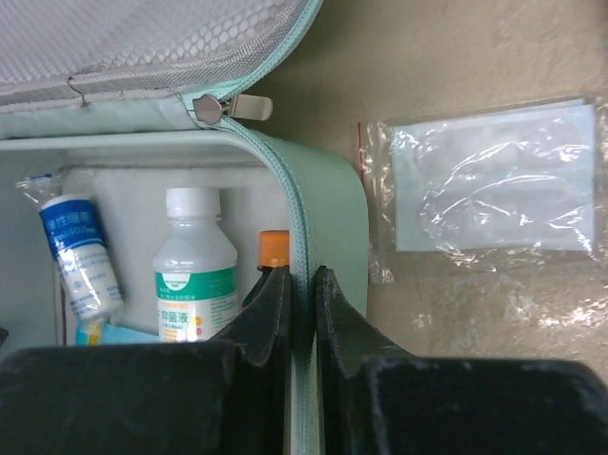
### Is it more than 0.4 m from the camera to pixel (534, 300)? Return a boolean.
false

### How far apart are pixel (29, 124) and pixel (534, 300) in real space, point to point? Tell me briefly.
distance from pixel (29, 124) to pixel (534, 300) is roughly 0.249 m

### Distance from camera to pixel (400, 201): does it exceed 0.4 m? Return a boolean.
false

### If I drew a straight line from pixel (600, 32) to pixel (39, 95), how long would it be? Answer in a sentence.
The real-world distance between pixel (600, 32) and pixel (39, 95) is approximately 0.245 m.

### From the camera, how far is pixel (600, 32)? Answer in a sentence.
The distance from the camera to pixel (600, 32) comes out to 0.173 m.

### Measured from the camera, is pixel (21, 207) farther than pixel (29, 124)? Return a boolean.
true

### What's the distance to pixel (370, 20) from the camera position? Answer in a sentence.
From the look of it, pixel (370, 20) is 0.209 m from the camera.

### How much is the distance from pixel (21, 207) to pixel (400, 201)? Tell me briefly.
Going straight from pixel (21, 207) to pixel (400, 201) covers 0.257 m.

